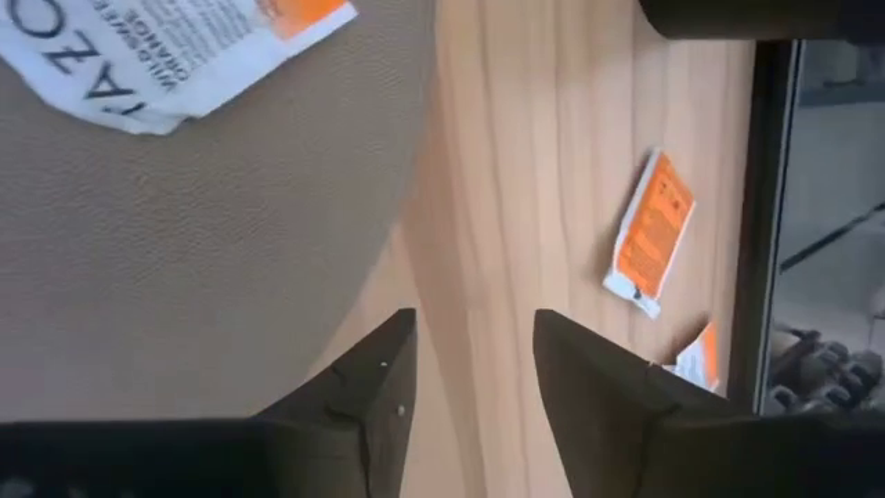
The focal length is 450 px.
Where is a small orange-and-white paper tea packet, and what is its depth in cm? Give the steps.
Pixel: (661, 202)
Edge pixels: (629, 299), (673, 168)
Span in the image = √((673 − 629)² + (299 − 168)²) = 138 px
Actual span ≈ 7.8 cm
Distance = focal length × actual span ÷ span in the image = 450 × 7.8 ÷ 138 = 25.4 cm
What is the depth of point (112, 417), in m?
0.124
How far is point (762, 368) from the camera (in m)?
0.351
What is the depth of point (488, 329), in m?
0.202
